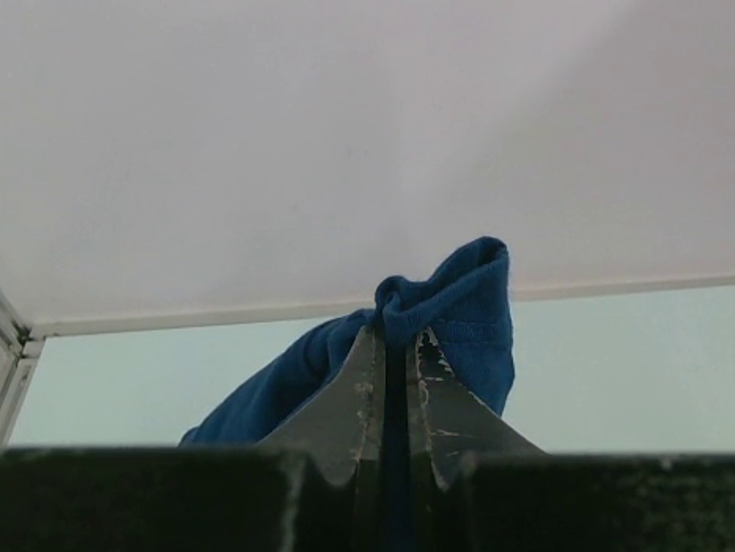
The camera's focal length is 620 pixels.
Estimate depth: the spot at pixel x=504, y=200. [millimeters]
772 millimeters
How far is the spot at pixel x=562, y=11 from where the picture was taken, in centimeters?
59.7 centimeters
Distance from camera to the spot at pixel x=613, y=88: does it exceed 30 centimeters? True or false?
true
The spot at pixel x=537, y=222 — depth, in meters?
0.802 meters
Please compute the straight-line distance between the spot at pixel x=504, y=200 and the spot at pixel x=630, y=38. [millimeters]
237 millimeters
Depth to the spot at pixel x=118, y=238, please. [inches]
30.9 inches
